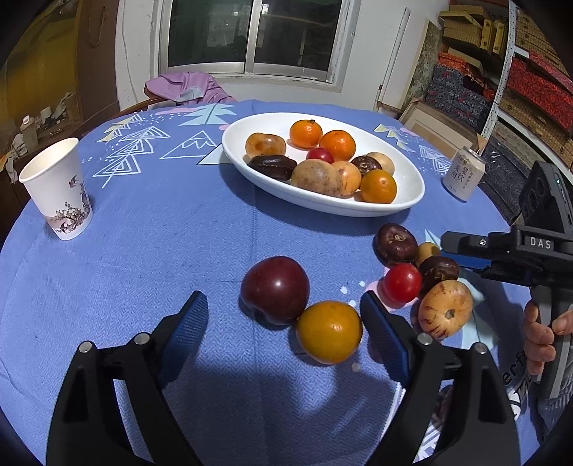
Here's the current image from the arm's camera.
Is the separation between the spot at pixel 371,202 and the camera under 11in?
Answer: yep
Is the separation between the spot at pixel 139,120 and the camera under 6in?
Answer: nope
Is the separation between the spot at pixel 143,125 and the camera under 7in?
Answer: nope
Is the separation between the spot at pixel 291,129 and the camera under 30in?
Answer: yep
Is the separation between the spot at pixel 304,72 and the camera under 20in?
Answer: nope
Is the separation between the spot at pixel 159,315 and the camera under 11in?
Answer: yep
